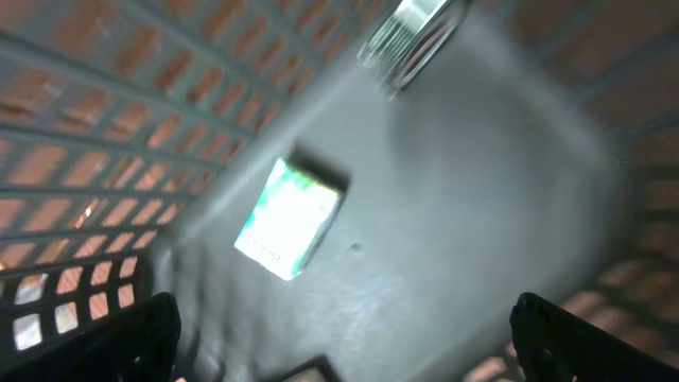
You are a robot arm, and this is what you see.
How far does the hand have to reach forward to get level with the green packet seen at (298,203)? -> 14.8 centimeters
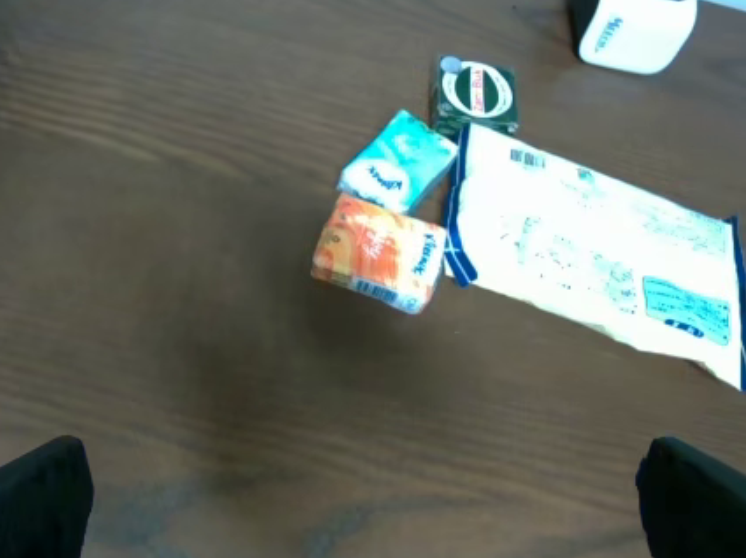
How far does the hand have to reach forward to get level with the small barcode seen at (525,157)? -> 30.8 centimeters
